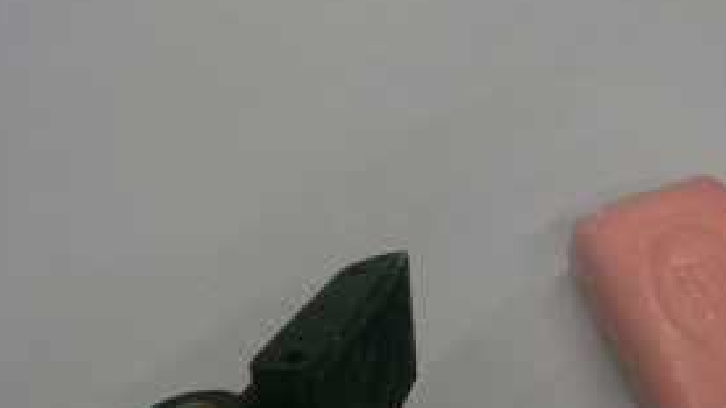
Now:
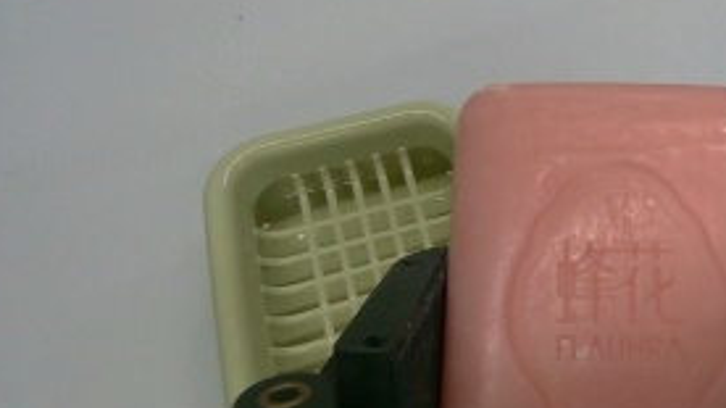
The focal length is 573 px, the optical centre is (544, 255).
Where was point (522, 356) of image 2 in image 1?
moved
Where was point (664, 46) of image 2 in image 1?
[132, 108]
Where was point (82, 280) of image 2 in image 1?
out of view
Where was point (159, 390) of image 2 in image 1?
out of view
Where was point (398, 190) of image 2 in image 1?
out of view
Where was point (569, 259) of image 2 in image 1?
moved
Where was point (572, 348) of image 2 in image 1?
moved
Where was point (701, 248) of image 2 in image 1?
moved
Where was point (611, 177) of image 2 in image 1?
moved
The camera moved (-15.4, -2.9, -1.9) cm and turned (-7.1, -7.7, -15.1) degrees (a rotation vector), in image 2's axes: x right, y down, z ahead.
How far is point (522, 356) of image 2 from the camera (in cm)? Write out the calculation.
In image 1: it moved, so can't triangulate
Depth ≈ 7.9 cm
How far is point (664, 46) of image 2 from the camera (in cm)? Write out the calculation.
In image 1: (132, 108)
Lens distortion: small
With the camera's turn undone = (132, 108) rotated by (7.1, 7.7, 15.1) degrees = (280, -46)
Shift in x = 280 - 664 = -384 px
Pixels from centre = 280 - 544 = -264 px
Depth = (focal length × move right - pixels from centre × move ahead) / shift = (573 × (-15.4) - (-264) × (-1.9)) / (-384) = (-8824.2 - 501.6) / (-384) = -9325.8 / (-384) = 24.3 cm
